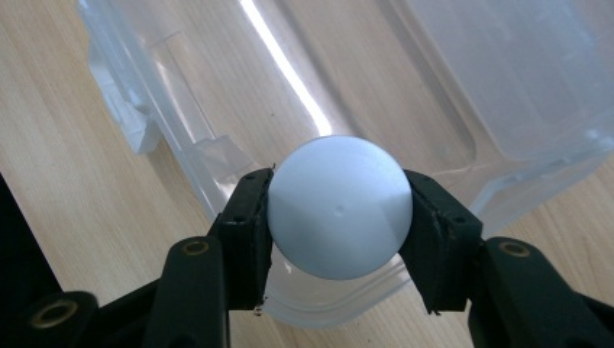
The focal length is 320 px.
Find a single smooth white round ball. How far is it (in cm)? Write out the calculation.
Pixel: (341, 203)
Edges: (340, 135), (340, 279)
Apparent size = 279 − 135 = 144 px
Physical size ≈ 3.9 cm
Depth = focal length × physical size ÷ apparent size = 320 × 3.9 ÷ 144 = 8.7 cm
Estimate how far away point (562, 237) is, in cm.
24.2
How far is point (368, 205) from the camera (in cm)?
8.5
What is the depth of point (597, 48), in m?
0.259
